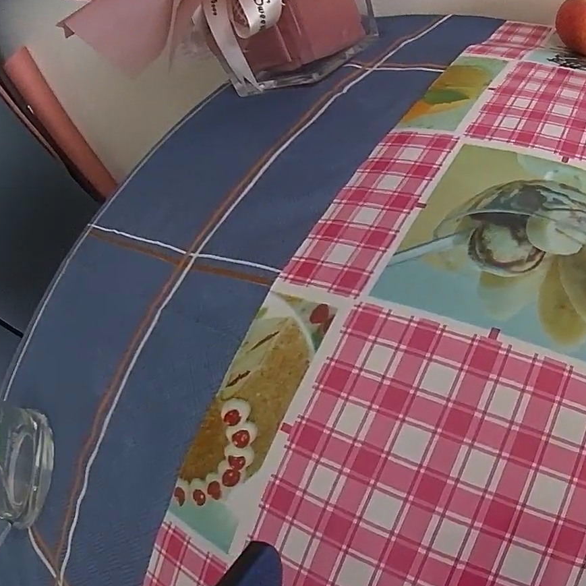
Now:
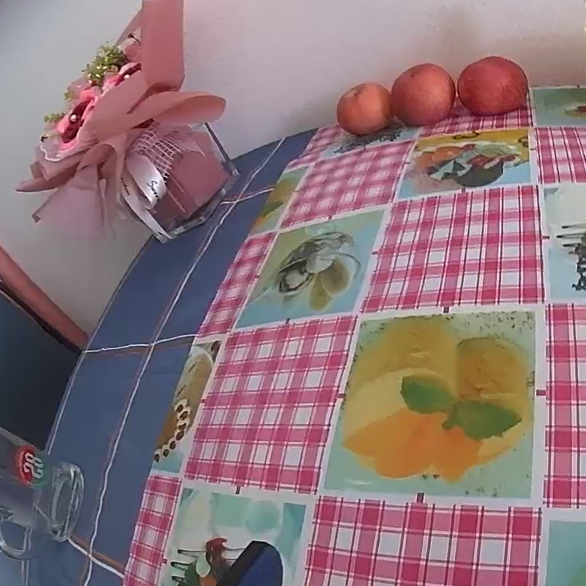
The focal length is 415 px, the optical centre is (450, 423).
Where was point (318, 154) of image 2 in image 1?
[519, 52]
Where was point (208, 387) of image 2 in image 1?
[300, 403]
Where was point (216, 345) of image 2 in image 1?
[323, 314]
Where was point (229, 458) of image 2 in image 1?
[346, 584]
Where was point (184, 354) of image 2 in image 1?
[251, 302]
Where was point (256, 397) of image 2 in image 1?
[416, 480]
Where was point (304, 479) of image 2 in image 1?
out of view
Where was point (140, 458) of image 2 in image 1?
[152, 480]
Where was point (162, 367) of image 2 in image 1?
[206, 310]
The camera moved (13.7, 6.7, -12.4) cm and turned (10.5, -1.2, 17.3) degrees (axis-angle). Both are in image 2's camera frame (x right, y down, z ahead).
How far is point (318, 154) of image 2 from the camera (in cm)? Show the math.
In image 1: (519, 52)
Lens distortion: too large to triangulate
Depth: about 40.9 cm
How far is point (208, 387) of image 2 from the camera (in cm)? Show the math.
In image 1: (300, 403)
Lens distortion: too large to triangulate
Depth: about 28.6 cm
